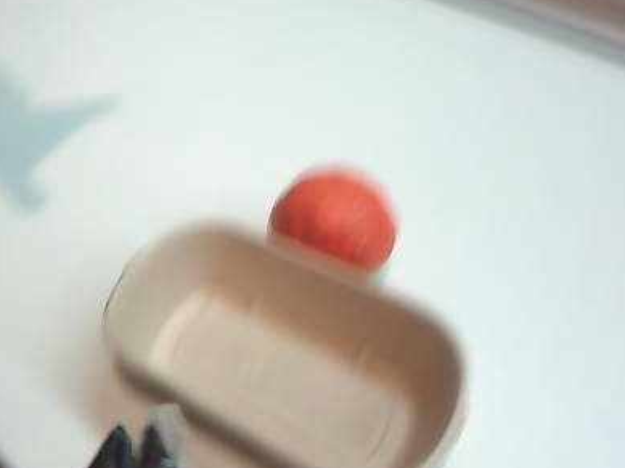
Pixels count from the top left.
end effector to the lunchbox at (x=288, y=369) axial:
0.231 m.
the orange horizontal side vs hand:
Right.
lateral move to align with the lunchbox:
Right 0.050 m.
the orange forward separation from fingertips along the approach axis:
0.278 m.
